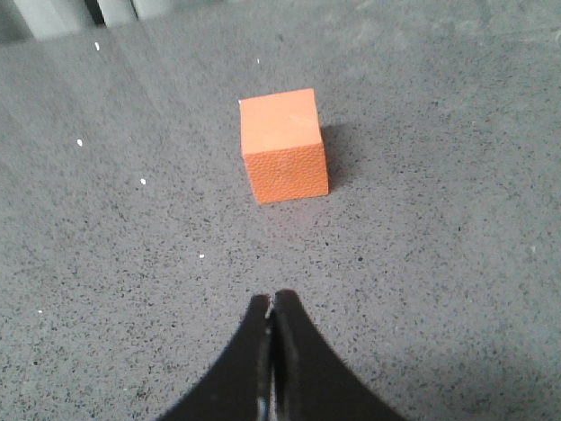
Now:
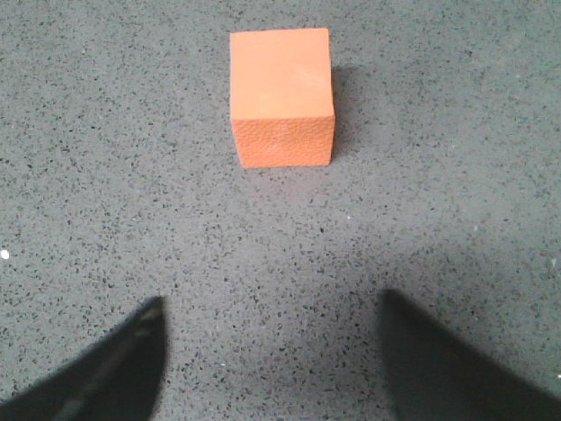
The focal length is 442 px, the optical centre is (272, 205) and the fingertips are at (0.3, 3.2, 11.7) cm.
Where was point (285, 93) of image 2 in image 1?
[283, 133]
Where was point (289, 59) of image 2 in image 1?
[285, 111]
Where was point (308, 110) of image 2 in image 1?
[302, 141]
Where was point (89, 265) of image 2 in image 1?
[133, 290]
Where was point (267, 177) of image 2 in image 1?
[278, 209]
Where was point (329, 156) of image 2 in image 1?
[327, 184]
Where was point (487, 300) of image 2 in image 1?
[478, 285]
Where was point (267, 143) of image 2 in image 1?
[274, 175]
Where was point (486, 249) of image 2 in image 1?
[471, 244]
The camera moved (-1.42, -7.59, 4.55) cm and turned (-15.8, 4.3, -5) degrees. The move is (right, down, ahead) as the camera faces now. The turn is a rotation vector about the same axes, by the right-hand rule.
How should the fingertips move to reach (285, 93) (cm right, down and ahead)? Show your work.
In image 1: (283, 133)
Lens distortion: small
Corrected for the turn = (283, 133) rotated by (15.8, -4.3, 5) degrees = (262, -2)
Disparity in y = -2 - 93 = -95 px
Pixels from centre = -2 - 205 = -207 px
Depth = (focal length × move down - pixels from centre × move ahead) / disparity = (442 × (-7.59) - (-207) × 4.55) / (-95) = (-3354.78 - (-941.85)) / (-95) = -2412.93 / (-95) = 25.4 cm
Right of the camera = (x - centre x) × depth / focal length = (285 - 272) × 25.4 / 442 = 0.7 cm
Down from the camera = (y - centre y) × depth / focal length = (93 - 205) × 25.4 / 442 = -6.4 cm
Offset = (right, down, depth) - fingertips = (0.7, -6.4, 25.4) - (0.3, 3.2, 11.7) = (0.4, -9.6, 13.7) cm
Is that point where the fingertips would close? no
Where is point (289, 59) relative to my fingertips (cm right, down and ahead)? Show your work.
In image 1: (285, 111)
Lens distortion: small
Corrected for the turn = (285, 111) rotated by (15.8, -4.3, 5) degrees = (266, -28)
Disparity in y = -28 - 59 = -87 px
Pixels from centre = -28 - 205 = -233 px
Depth = (focal length × move down - pixels from centre × move ahead) / disparity = (442 × (-7.59) - (-233) × 4.55) / (-87) = (-3354.78 - (-1060.15)) / (-87) = -2294.63 / (-87) = 26.4 cm
Right of the camera = (x - centre x) × depth / focal length = (289 - 272) × 26.4 / 442 = 1.0 cm
Down from the camera = (y - centre y) × depth / focal length = (59 - 205) × 26.4 / 442 = -8.7 cm
Offset = (right, down, depth) - fingertips = (1.0, -8.7, 26.4) - (0.3, 3.2, 11.7) = (0.7, -11.9, 14.7) cm
Is that point where the fingertips would close? no
